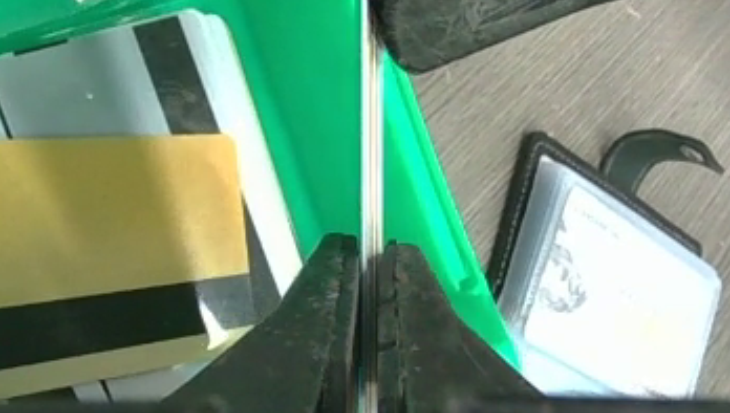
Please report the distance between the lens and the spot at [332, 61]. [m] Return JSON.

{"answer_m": 0.237}

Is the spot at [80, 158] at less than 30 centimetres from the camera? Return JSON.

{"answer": true}

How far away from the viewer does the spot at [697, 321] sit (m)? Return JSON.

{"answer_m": 0.340}

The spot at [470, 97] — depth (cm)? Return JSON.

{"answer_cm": 30.6}

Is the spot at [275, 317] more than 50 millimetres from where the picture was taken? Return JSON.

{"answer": true}

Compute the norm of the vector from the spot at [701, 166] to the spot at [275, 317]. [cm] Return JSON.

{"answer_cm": 31.6}

